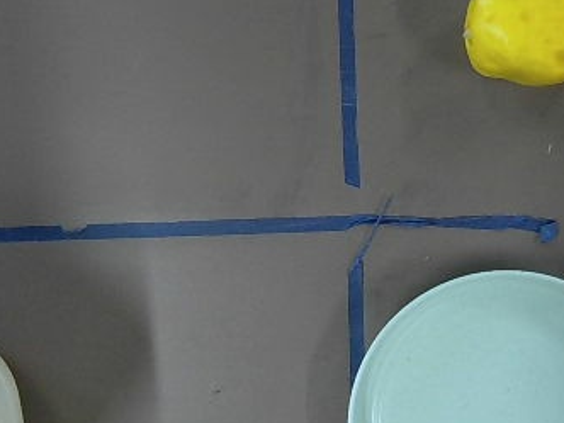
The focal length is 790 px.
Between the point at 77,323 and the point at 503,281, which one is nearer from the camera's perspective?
the point at 503,281

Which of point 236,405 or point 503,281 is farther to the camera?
point 236,405

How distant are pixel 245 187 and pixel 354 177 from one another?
0.071 meters

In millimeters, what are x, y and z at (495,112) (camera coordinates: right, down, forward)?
(139, -64, 503)

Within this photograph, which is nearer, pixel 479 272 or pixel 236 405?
pixel 479 272

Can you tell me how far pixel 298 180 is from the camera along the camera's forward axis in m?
0.514

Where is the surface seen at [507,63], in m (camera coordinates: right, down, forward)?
(0.133, -0.088, 0.457)

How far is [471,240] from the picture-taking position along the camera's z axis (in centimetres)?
51.1

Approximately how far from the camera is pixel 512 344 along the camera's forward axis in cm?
50.7

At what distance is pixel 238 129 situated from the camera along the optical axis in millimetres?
513

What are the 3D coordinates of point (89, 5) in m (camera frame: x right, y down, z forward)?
(-0.124, -0.132, 0.511)

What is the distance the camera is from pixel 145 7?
50.9 cm

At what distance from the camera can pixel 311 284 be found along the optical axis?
520mm

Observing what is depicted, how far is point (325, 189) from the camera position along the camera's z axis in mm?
514

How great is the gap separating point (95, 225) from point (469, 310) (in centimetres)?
25.0

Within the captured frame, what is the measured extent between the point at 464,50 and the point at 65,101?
0.261 meters

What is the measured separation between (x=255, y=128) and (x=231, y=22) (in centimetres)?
6.9

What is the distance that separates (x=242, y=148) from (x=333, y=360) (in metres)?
0.153

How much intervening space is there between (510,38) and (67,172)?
0.292 m

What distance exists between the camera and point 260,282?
0.521m

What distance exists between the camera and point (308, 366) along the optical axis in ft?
1.722
